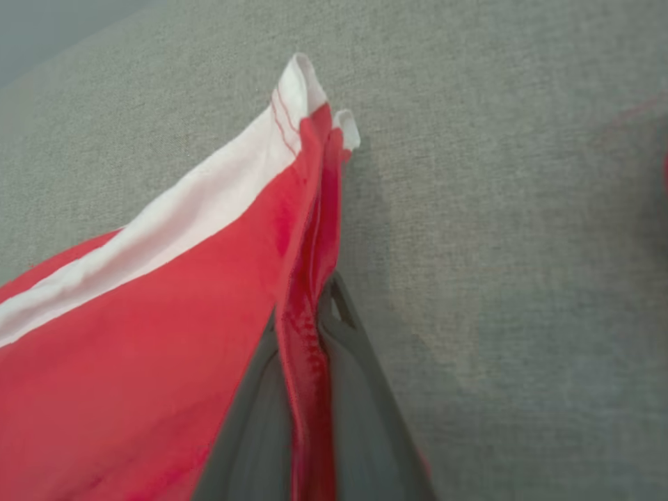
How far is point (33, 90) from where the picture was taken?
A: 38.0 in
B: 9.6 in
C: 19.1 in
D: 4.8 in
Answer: B: 9.6 in
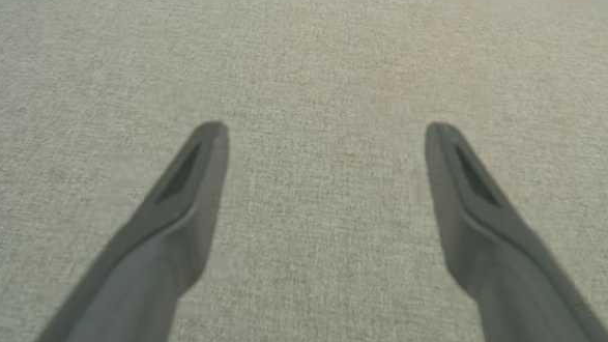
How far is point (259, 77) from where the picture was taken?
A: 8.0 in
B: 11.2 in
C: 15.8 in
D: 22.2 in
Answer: B: 11.2 in
